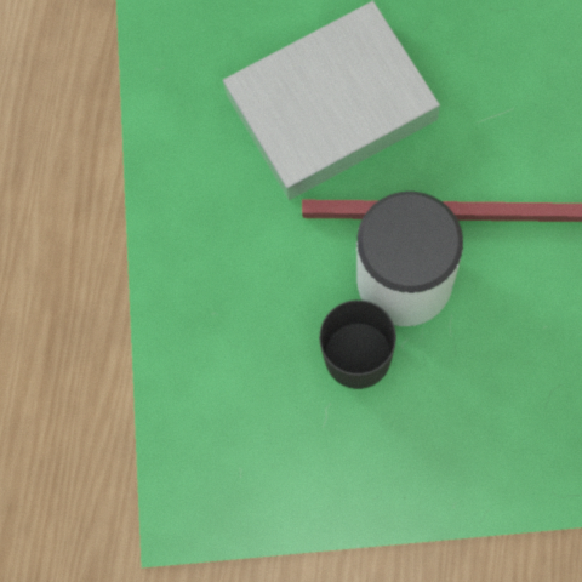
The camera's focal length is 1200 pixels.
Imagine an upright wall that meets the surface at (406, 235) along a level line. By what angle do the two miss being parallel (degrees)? 90
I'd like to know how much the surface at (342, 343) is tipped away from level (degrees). 0
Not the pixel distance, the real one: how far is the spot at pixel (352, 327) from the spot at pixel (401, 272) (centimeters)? 11.4
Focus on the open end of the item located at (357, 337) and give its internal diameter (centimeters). 5.3
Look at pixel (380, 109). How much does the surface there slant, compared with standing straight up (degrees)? 90
